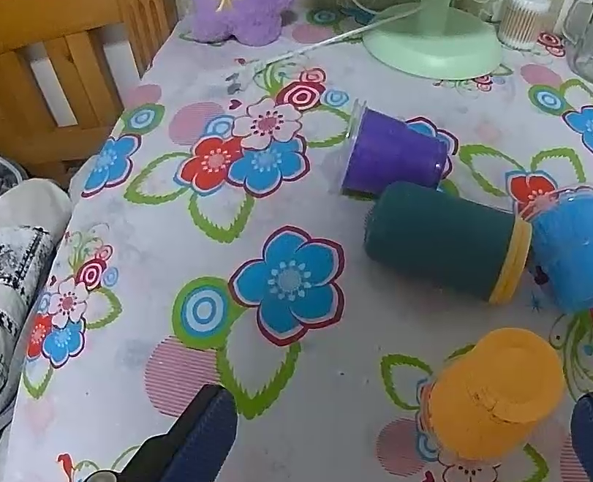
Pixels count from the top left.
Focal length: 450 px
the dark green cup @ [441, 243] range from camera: 11 in
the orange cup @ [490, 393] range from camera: 8 in
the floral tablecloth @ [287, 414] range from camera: 11 in
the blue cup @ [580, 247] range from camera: 10 in
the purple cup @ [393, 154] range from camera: 13 in
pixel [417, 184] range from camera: 13 in
